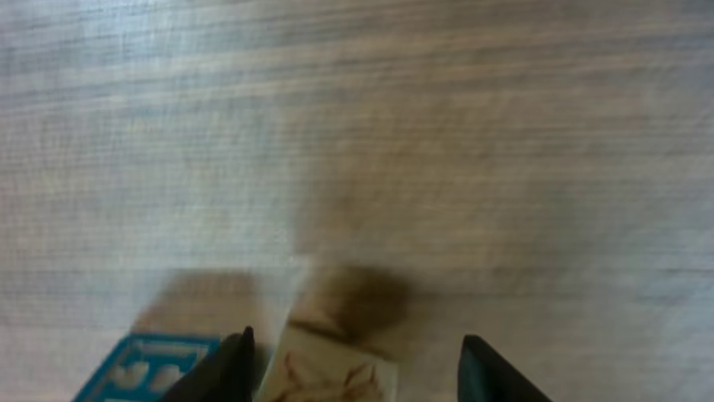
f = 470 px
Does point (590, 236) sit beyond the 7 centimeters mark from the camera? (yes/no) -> Yes.
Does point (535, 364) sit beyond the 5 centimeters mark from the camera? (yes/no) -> Yes.
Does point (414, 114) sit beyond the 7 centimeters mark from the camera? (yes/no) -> Yes.
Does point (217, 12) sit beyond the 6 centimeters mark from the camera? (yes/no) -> Yes.
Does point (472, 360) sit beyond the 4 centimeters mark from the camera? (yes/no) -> Yes.
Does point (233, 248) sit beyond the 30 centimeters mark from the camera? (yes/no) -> No.
